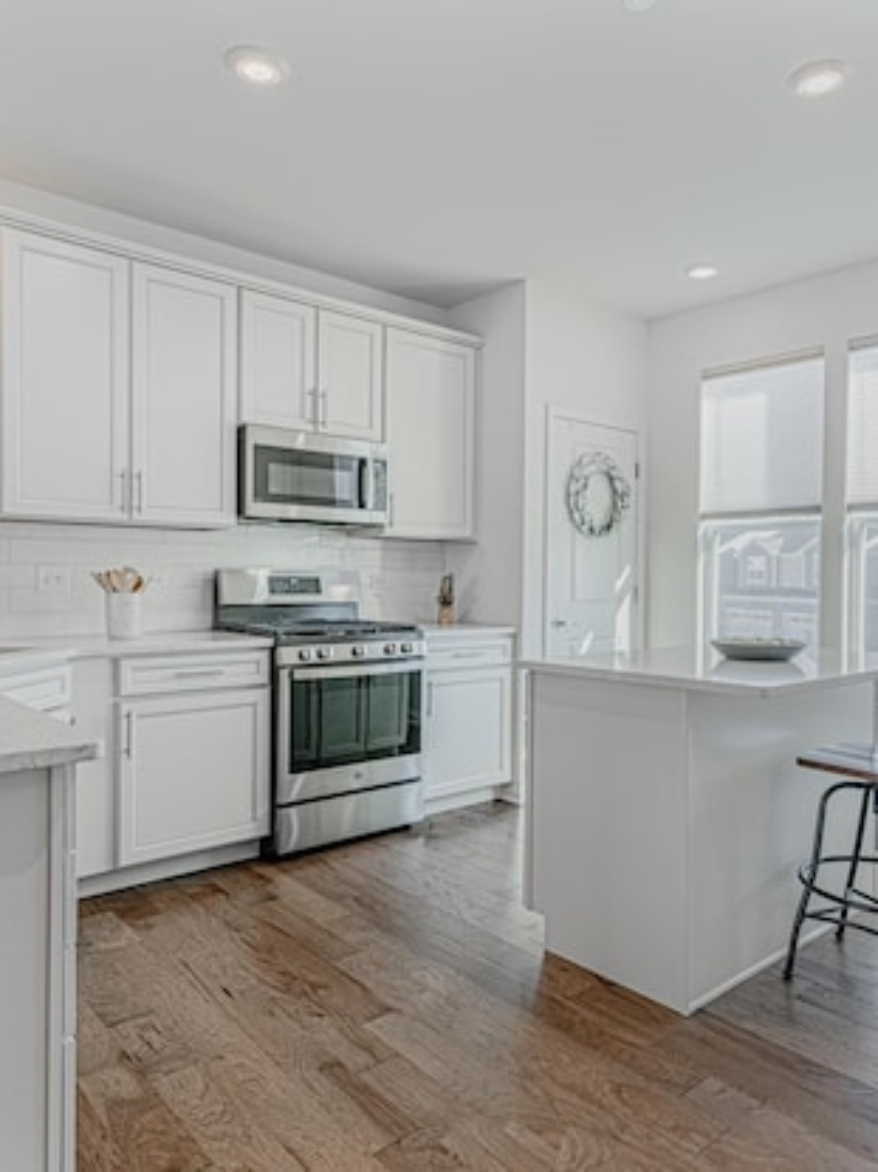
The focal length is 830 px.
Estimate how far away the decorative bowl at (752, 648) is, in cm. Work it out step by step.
Edges: (711, 646), (805, 646)
Physical size ≈ 29.6 cm
Apparent size = 805 - 711 = 94 px
Distance = focal length · physical size / apparent size = 830 · 29.6 / 94 = 261.4 cm
